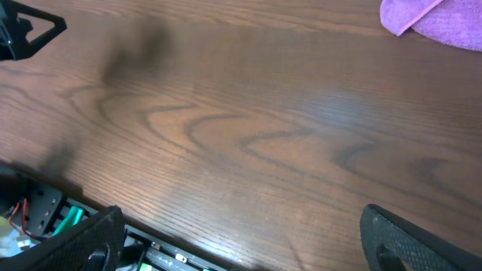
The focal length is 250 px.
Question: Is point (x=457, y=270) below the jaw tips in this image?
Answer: Yes.

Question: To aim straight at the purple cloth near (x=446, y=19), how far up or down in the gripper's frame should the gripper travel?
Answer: Go 76 millimetres up.

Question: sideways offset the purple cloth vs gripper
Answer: 282 millimetres to the right, approximately.

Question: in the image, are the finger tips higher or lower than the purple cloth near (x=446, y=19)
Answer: In the image, the finger tips appear lower than the purple cloth near (x=446, y=19).

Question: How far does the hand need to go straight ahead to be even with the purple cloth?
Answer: Looks like 297 millimetres.

